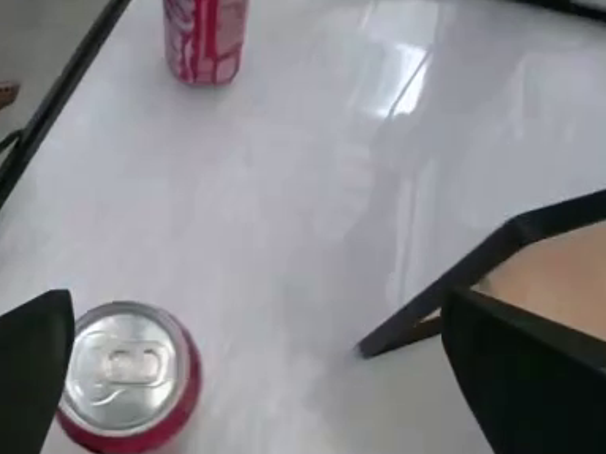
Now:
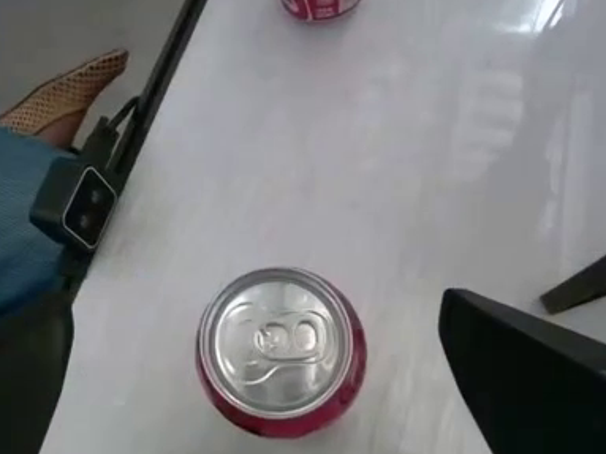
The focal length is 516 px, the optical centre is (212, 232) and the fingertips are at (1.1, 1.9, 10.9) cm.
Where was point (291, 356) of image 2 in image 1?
[133, 380]
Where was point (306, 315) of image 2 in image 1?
[150, 345]
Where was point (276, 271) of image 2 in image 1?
[130, 304]
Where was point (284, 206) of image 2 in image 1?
[149, 247]
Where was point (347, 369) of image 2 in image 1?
[181, 394]
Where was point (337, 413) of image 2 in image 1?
[171, 434]
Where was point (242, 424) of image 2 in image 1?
[87, 445]
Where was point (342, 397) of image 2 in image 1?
[177, 420]
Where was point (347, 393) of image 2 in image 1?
[181, 416]
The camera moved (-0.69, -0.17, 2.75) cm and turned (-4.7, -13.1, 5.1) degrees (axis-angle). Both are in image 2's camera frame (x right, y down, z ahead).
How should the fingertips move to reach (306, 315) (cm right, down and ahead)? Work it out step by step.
Match in image 1: (150, 345)
Lens distortion: small
Corrected for the turn = (150, 345) rotated by (4.7, 13.1, -5.1) degrees = (277, 301)
Parallax in x = 277 − 306 = -29 px
Pixels from centre = 277 − 212 = 65 px
Depth = (focal length × move right − pixels from centre × move ahead) ÷ parallax = (516 × (-0.69) − 65 × 2.75) ÷ (-29) = (-356.04 − 178.75) ÷ (-29) = -534.79 ÷ (-29) = 18.4 cm
Right of the camera = (x − centre x) × depth ÷ focal length = (306 − 212) × 18.4 ÷ 516 = 3.4 cm
Down from the camera = (y − centre y) × depth ÷ focal length = (315 − 232) × 18.4 ÷ 516 = 3.0 cm
From the fingertips = (right, down, depth) − fingertips = (3.4, 3.0, 18.4) − (1.1, 1.9, 10.9) = (2.3, 1.1, 7.5) cm
Between the fingers? no
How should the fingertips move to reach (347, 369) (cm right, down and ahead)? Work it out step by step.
Match in image 1: (181, 394)
Lens distortion: small
Corrected for the turn = (181, 394) rotated by (4.7, 13.1, -5.1) degrees = (312, 347)
Parallax in x = 312 − 347 = -35 px
Pixels from centre = 312 − 212 = 100 px
Depth = (focal length × move right − pixels from centre × move ahead) ÷ parallax = (516 × (-0.69) − 100 × 2.75) ÷ (-35) = (-356.04 − 275) ÷ (-35) = -631.04 ÷ (-35) = 18.0 cm
Right of the camera = (x − centre x) × depth ÷ focal length = (347 − 212) × 18.0 ÷ 516 = 4.7 cm
Down from the camera = (y − centre y) × depth ÷ focal length = (369 − 232) × 18.0 ÷ 516 = 4.8 cm
From the fingertips = (right, down, depth) − fingertips = (4.7, 4.8, 18.0) − (1.1, 1.9, 10.9) = (3.6, 2.9, 7.1) cm
Between the fingers? no
